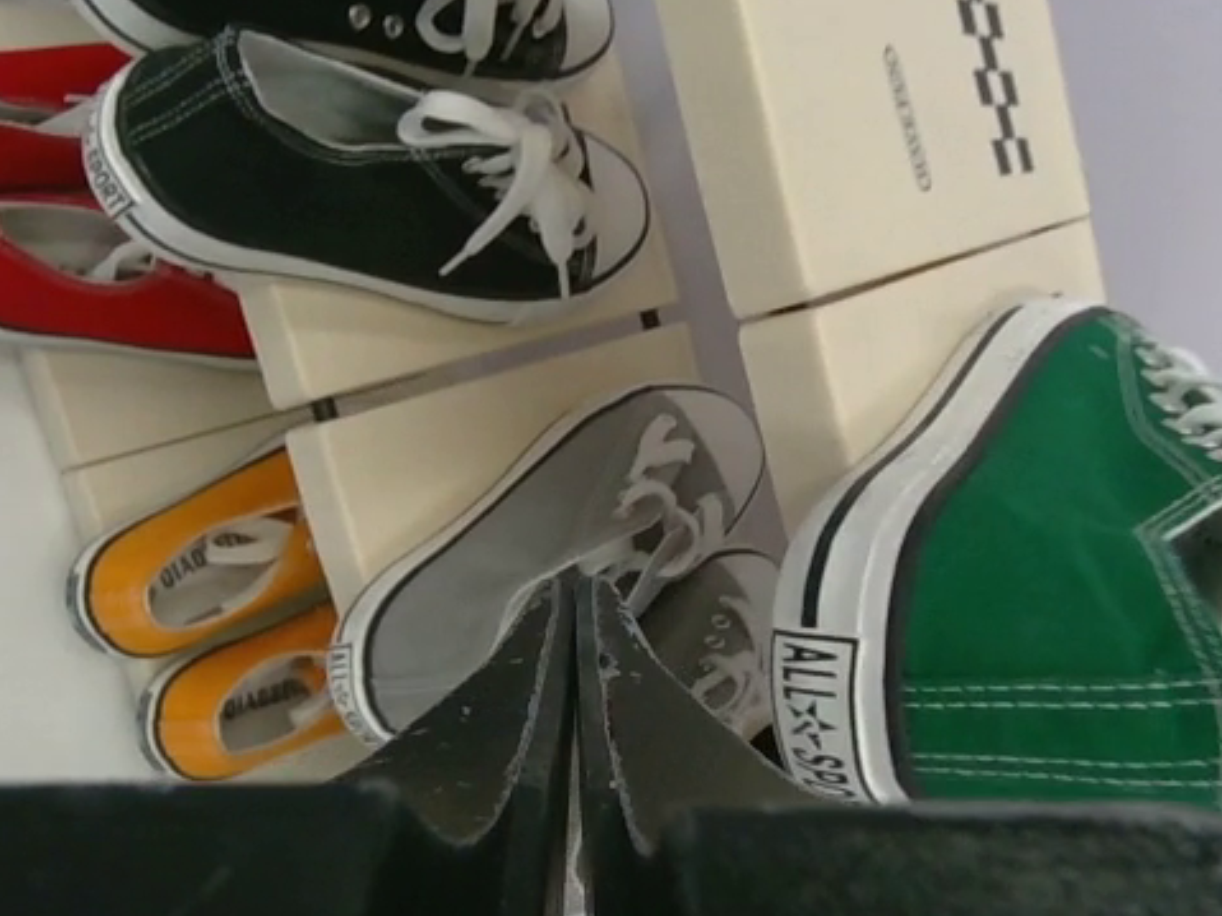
distance from camera to the grey shoe located at column 636, row 486?
383 mm

the black shoe located at column 246, row 149, width
71 mm

The green shoe located at column 1016, row 593 and the black shoe located at column 246, row 149: which of them is farther from the lens?
the black shoe

